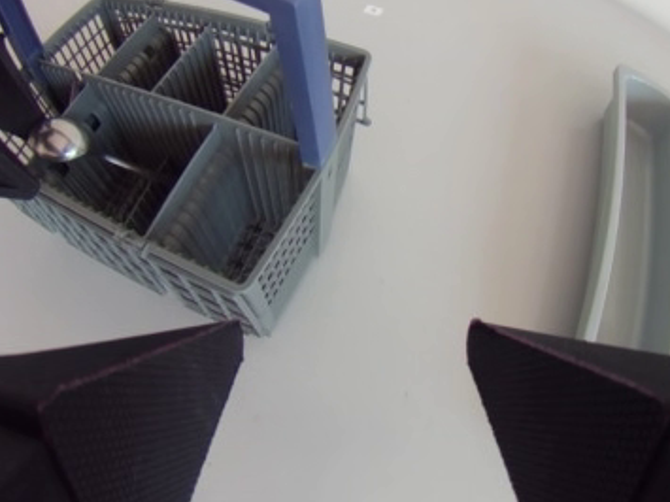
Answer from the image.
Depth comparison between the basket at (236, 185) and the spot at (548, 93): which is farther?
A. the basket at (236, 185)
B. the spot at (548, 93)
B.
The spot at (327, 112) — depth?
A. 16.7 cm
B. 10.0 cm
A.
depth of the spot at (472, 427)
A. 12.3 cm
B. 38.3 cm
C. 26.2 cm
D. 18.0 cm
C.
Please give distance of the basket at (236, 185) from the spot at (202, 16).
A. 5.6 cm
B. 11.5 cm
B.
What is the distance between the camera and the spot at (202, 16)?
A. 10.1 cm
B. 23.6 cm
C. 6.6 cm
D. 15.4 cm
B.
Looking at this photo, is the spot at (470, 191) farther from the camera than the spot at (542, 363)?
A. No
B. Yes
B.
